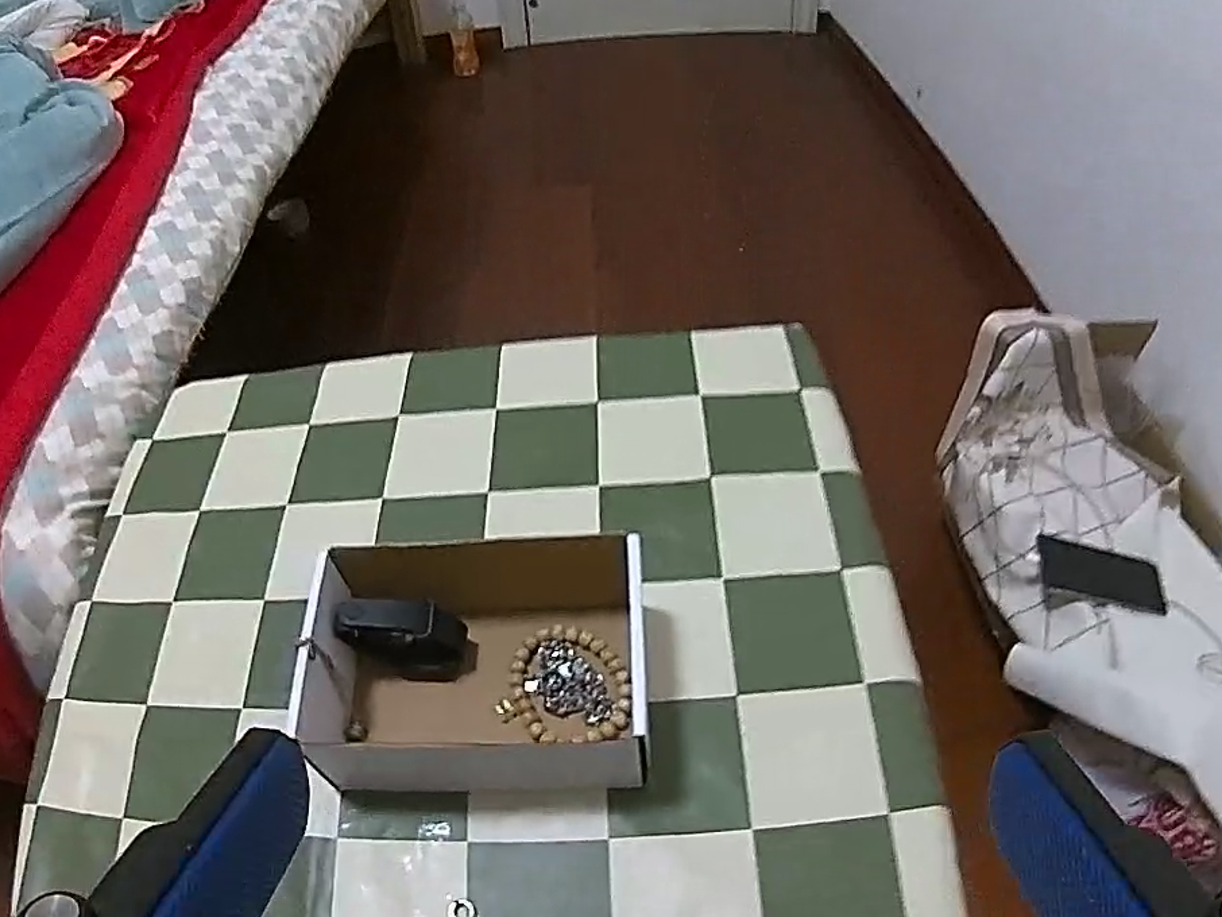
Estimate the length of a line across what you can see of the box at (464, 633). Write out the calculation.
Real size ≈ 13.8 cm
Edges: (462, 544), (470, 791)
Size in the image = √((470 - 462)² + (791 - 544)²) = 247 px
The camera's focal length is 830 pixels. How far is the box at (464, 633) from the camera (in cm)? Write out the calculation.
Distance from the camera = focal length · real size / size in the image = 830 · 13.8 / 247 = 46.4 cm
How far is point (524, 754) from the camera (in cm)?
39.1
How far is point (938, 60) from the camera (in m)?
1.50
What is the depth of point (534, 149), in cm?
176.8
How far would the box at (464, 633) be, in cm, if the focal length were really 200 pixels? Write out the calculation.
Distance from the camera = focal length · real size / size in the image = 200 · 13.8 / 247 = 11.2 cm
